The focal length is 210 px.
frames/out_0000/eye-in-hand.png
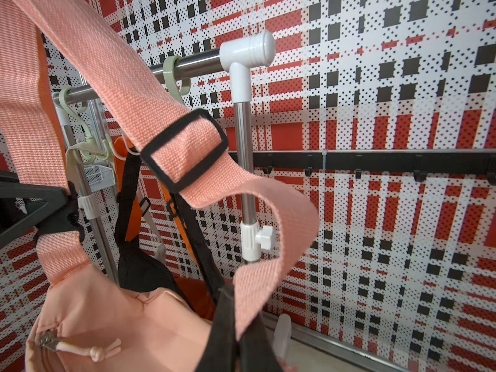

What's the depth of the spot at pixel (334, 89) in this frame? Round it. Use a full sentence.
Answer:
The spot at pixel (334, 89) appears at a camera distance of 38 centimeters.
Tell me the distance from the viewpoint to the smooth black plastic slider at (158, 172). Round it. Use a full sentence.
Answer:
Seen from the camera, the smooth black plastic slider at (158, 172) lies at a depth of 13 centimeters.
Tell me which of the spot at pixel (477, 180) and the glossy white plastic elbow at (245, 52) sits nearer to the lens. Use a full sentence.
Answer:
From the camera's viewpoint, the closer of the spot at pixel (477, 180) and the glossy white plastic elbow at (245, 52) is the glossy white plastic elbow at (245, 52).
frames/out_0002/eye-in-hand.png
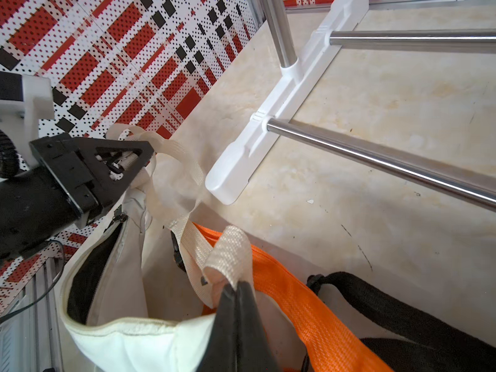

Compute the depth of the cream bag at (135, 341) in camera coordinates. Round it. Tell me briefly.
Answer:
The depth of the cream bag at (135, 341) is 11 centimeters.
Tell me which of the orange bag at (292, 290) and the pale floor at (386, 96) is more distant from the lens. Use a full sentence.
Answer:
For the orange bag at (292, 290) versus the pale floor at (386, 96), the deeper object is the pale floor.
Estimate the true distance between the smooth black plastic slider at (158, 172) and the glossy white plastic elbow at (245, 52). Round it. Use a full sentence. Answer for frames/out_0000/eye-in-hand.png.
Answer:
The distance of the smooth black plastic slider at (158, 172) from the glossy white plastic elbow at (245, 52) is about 15 centimeters.
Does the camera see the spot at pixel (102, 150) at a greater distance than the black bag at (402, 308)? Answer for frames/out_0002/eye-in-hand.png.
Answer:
yep
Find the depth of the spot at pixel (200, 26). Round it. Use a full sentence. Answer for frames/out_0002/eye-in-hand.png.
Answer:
The z-distance from the camera to the spot at pixel (200, 26) is 46 centimeters.
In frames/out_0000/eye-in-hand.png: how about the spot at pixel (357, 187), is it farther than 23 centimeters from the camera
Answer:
yep
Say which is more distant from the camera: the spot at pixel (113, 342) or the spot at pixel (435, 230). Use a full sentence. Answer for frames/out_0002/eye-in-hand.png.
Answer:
Between the spot at pixel (113, 342) and the spot at pixel (435, 230), the more distant from the lens is the spot at pixel (435, 230).
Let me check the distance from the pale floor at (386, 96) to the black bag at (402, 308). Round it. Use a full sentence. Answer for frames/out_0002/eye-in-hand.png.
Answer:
The black bag at (402, 308) lies at a distance from the pale floor at (386, 96) of about 23 centimeters.
